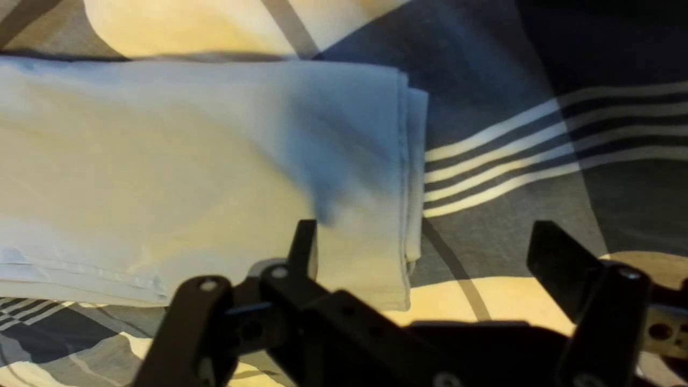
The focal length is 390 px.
i need the depth for the cloth @ x=214, y=172
Looks like 0.191 metres.
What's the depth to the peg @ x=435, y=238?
I don't see the peg anywhere in the frame.
Does pixel x=21, y=229 fall at a range of less than 0.15 metres from the camera?
no
Pixel x=436, y=84 — depth?
Depth: 0.157 metres.
